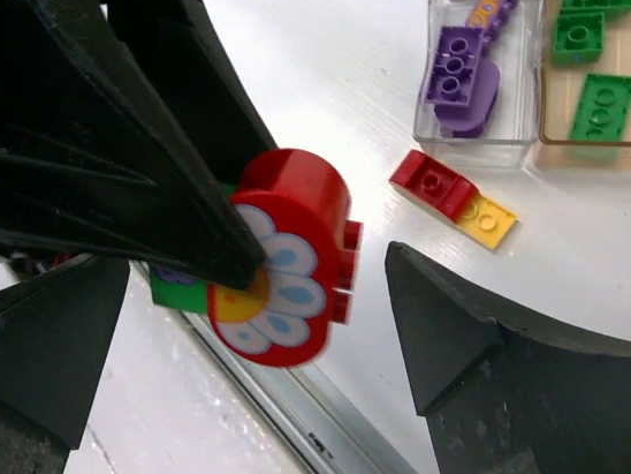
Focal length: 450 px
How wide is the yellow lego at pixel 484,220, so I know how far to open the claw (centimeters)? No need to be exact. 3 centimeters
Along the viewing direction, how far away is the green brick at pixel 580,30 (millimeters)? 338 millimeters
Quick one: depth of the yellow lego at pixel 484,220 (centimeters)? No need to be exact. 35 centimeters
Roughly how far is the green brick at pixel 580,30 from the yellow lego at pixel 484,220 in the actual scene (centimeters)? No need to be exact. 16 centimeters
